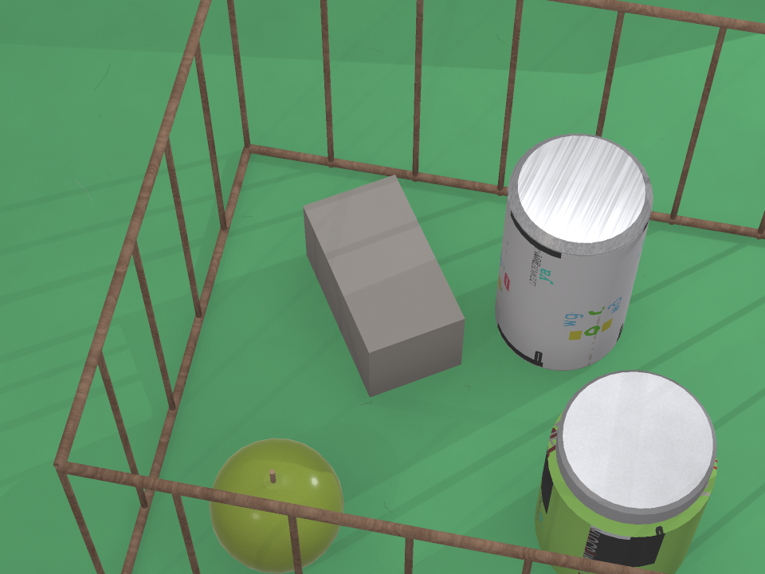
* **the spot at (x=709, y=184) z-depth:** 95.6 centimetres.
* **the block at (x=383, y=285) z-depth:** 87.0 centimetres.
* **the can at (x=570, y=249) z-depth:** 79.7 centimetres.
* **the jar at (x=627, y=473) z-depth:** 76.2 centimetres.
